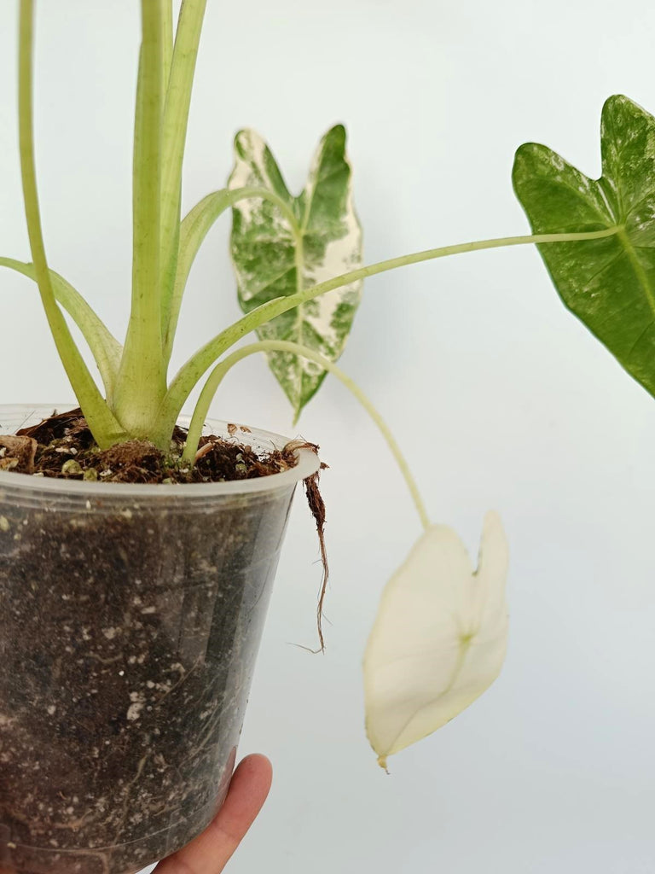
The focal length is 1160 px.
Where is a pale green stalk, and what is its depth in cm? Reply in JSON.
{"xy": [310, 293], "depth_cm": 35.1}
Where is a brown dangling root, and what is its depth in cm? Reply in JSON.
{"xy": [321, 527], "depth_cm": 38.9}
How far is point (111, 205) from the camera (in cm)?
49.9
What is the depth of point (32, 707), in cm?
33.6
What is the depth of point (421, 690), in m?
0.286
